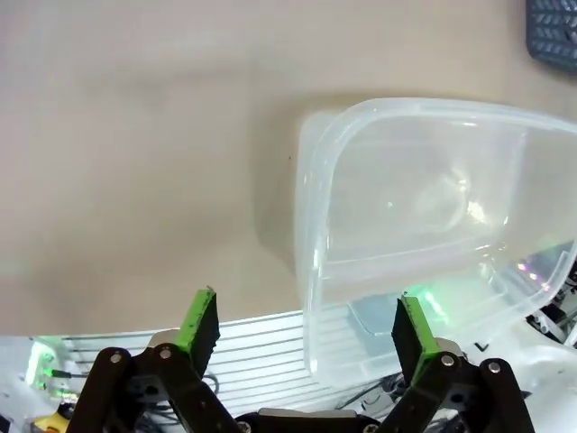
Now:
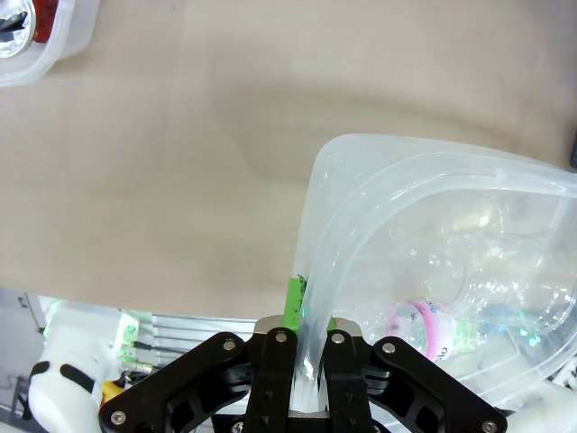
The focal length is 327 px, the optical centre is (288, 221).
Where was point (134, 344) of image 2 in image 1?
[53, 373]
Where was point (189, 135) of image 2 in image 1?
out of view
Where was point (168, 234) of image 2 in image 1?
out of view
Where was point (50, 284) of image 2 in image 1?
out of view
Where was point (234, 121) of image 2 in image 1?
out of view
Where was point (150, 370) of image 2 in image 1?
[77, 400]
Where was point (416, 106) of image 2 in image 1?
out of view
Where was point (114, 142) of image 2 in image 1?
out of view
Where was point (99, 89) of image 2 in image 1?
out of view
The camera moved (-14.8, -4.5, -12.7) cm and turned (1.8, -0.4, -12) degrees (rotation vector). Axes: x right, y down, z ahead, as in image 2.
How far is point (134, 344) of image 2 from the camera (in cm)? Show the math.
Match in image 1: (53, 373)
Lens distortion: too large to triangulate
Estimated depth ≈ 52.2 cm
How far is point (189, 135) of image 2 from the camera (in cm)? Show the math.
Match in image 1: out of view, so can't triangulate
Estimated depth ≈ 28.6 cm
